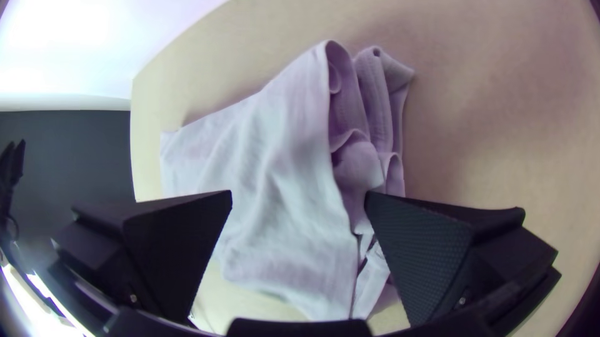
Which object lies further away from the lens, point 207,63 or point 371,205?
Answer: point 207,63
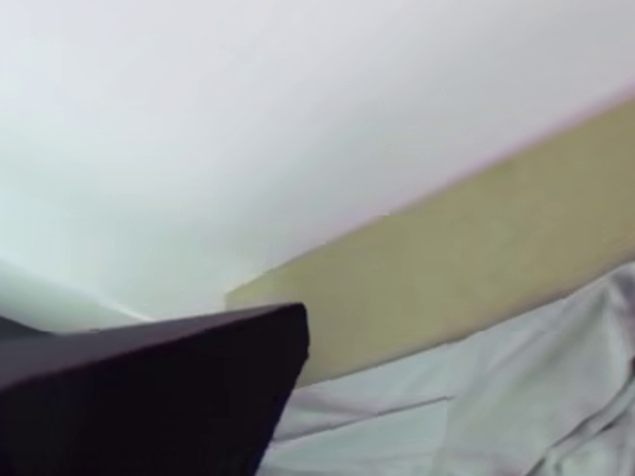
Which object lies further away from the lens, point 400,134 or point 507,475?
Answer: point 400,134
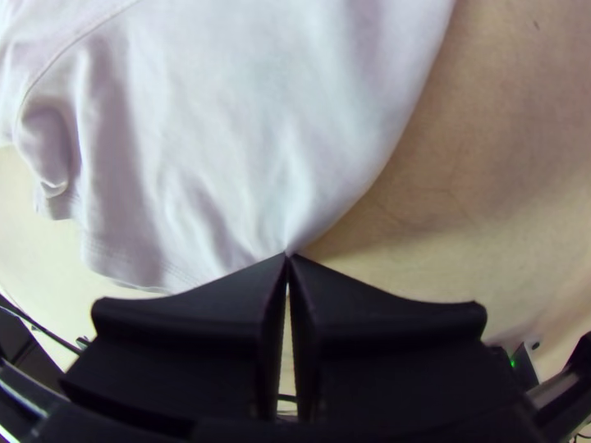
Which object lies further away from the lens, point 257,15 or point 408,288?
Answer: point 408,288
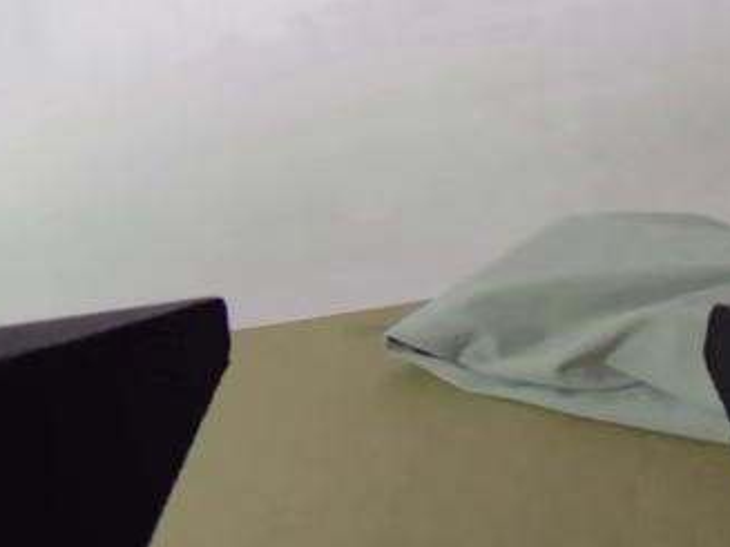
Which object lies further away from the lens, point 155,161 or point 59,536?
Answer: point 155,161
